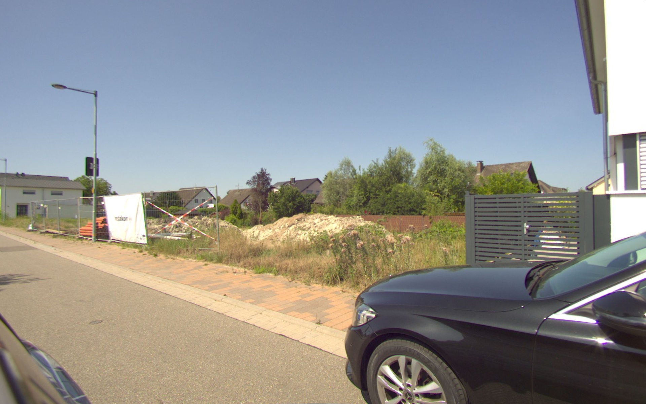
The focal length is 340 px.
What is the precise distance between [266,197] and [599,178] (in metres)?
43.5

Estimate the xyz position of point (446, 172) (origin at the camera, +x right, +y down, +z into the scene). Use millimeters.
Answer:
(14572, -3156, 38133)

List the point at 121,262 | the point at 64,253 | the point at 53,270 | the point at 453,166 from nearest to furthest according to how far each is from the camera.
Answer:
the point at 53,270 < the point at 121,262 < the point at 64,253 < the point at 453,166

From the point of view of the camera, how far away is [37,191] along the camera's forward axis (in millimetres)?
60603

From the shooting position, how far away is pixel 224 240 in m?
11.1

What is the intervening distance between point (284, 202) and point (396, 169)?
15798 millimetres

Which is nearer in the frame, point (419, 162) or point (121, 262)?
point (121, 262)

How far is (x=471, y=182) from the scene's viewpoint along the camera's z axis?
4087 cm

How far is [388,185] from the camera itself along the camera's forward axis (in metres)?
39.8

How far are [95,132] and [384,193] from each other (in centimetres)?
2949

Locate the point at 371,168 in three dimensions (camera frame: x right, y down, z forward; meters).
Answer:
(6.55, -3.77, 40.81)

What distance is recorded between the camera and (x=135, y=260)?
9.36 m

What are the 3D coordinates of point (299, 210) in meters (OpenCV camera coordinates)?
(-2.69, 1.34, 48.12)

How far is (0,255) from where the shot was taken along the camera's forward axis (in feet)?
37.3

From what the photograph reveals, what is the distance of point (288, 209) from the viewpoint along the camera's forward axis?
46828 mm

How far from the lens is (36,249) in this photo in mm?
12963

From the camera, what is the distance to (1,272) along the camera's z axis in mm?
8081

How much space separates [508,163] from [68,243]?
53.4m

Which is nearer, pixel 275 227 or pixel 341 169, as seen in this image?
pixel 275 227

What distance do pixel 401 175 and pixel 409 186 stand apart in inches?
72.2

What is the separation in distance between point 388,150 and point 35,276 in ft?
121

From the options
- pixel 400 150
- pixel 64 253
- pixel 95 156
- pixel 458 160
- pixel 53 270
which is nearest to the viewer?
pixel 53 270

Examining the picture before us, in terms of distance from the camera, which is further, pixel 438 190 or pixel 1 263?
pixel 438 190
